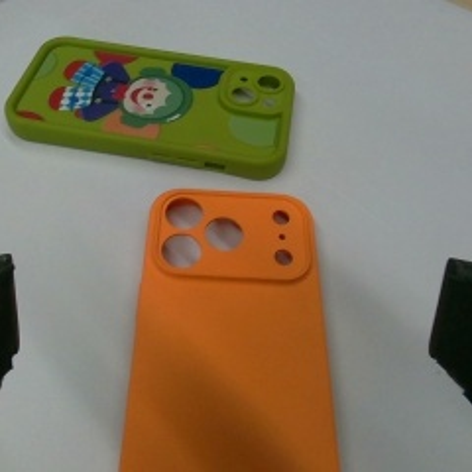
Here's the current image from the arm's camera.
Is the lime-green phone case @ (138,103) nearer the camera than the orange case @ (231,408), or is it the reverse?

the orange case

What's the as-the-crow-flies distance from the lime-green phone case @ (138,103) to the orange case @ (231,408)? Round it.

approximately 0.16m

